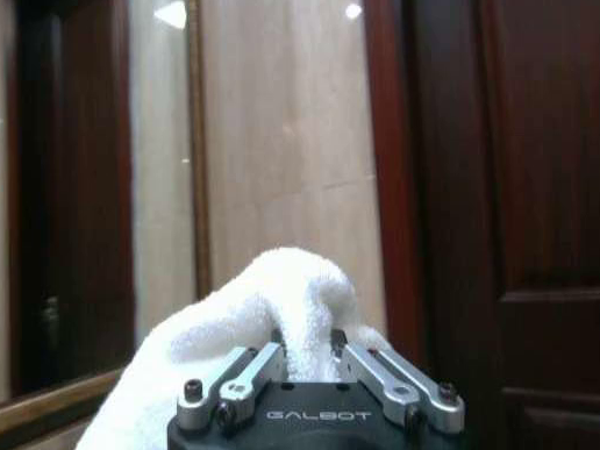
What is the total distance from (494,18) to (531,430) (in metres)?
0.593

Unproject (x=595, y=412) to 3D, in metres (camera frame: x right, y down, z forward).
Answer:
(0.503, 0.239, 0.667)

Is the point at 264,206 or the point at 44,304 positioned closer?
the point at 264,206

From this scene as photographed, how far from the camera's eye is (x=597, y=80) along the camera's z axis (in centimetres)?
67.6

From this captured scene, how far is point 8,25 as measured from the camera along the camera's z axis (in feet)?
4.852

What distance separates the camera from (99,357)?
1295 mm

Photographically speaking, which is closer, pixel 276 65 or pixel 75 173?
pixel 276 65

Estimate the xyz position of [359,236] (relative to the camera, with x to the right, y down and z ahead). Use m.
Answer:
(0.120, 0.017, 0.784)

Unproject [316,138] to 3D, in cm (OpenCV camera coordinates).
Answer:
(3.4, -14.5, 84.4)

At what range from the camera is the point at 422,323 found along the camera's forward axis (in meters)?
0.702

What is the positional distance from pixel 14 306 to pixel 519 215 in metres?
1.646

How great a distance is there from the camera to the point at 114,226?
127.9cm

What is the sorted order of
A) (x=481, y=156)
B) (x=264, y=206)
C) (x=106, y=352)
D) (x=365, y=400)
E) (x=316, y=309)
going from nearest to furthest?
1. (x=365, y=400)
2. (x=316, y=309)
3. (x=481, y=156)
4. (x=264, y=206)
5. (x=106, y=352)

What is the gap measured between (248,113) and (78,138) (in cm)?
88.0

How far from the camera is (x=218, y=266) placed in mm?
941

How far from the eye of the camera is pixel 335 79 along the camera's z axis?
82.8 centimetres

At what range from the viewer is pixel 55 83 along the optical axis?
1.513 metres

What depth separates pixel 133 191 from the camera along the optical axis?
3.666 feet

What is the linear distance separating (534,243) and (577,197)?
90 mm

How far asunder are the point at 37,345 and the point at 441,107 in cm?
152.1

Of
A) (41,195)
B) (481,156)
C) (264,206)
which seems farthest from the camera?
(41,195)

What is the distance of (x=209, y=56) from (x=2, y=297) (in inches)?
46.03
